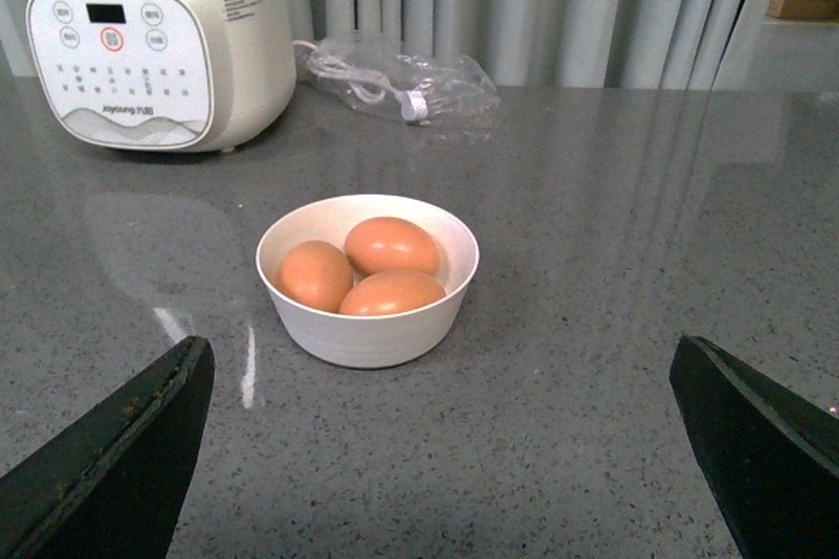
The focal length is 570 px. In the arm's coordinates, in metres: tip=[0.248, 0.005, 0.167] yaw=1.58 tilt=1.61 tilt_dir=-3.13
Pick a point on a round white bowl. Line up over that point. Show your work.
Round white bowl: pixel (368, 335)
Spot straight below the gripper: below the picture
Error right in the picture ≈ -0.019 m
Error up in the picture ≈ 0.130 m
Picture right, in the arm's axes = (cos(yaw), sin(yaw)) = (cos(1.58), sin(1.58)) = (-0.009, 1.000)
Picture up, in the arm's axes = (-sin(yaw), cos(yaw)) = (-1.000, -0.009)
Move = error right × picture right + error up × picture up = -0.019 × (-0.009, 1.000) + 0.130 × (-1.000, -0.009) = (-0.130, -0.020) m
Goal = tip + move = (0.248, 0.005) + (-0.130, -0.020) = (0.118, -0.015) m
Distance to move = √((-0.130)² + (-0.020)²) = 0.132 m
Lined up already (within 0.02 m)? 0.132 ≥ 0.02, so no
